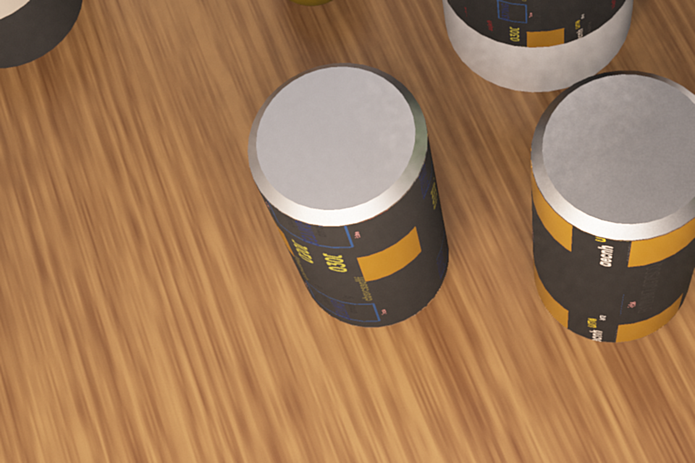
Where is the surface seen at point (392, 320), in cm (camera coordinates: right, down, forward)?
(1.9, 3.8, 55.5)

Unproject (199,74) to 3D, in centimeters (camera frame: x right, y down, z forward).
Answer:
(-7.2, -7.6, 62.9)

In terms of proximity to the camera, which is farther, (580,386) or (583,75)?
(583,75)

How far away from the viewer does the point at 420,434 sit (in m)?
0.545

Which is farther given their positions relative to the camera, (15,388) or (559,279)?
(15,388)

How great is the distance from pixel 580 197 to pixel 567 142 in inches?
0.84

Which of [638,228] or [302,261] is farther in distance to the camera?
[302,261]

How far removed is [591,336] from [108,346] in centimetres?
21.3

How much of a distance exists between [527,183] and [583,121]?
12.8 centimetres

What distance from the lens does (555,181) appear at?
1.469 ft

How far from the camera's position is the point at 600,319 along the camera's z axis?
0.519 metres

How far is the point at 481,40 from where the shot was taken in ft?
1.881

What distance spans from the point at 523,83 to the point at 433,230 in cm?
11.5

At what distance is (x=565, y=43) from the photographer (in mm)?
561

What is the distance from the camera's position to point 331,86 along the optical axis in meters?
0.475

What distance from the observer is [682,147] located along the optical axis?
44.6 centimetres

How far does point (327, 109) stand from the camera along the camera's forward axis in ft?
1.547

